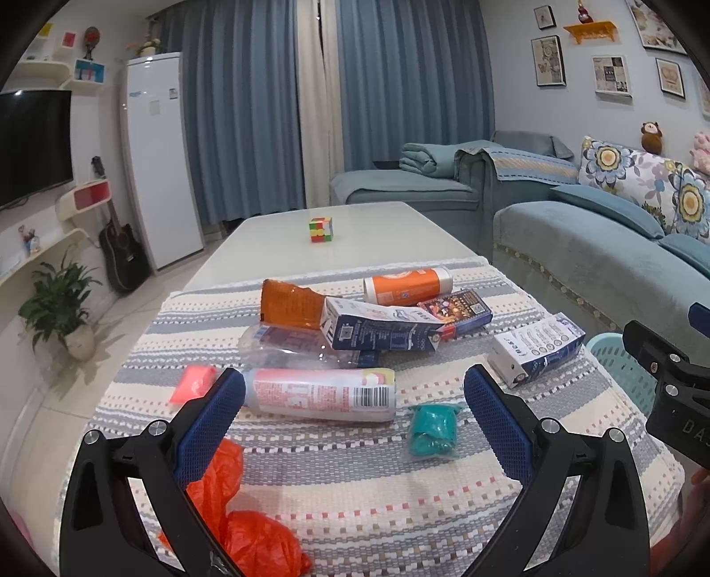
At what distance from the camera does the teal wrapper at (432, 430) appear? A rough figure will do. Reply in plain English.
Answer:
I'd say 20cm.
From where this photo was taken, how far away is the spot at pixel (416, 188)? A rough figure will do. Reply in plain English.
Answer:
The spot at pixel (416, 188) sits about 126cm away.
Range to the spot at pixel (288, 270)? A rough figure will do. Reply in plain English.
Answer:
I'd estimate 58cm.
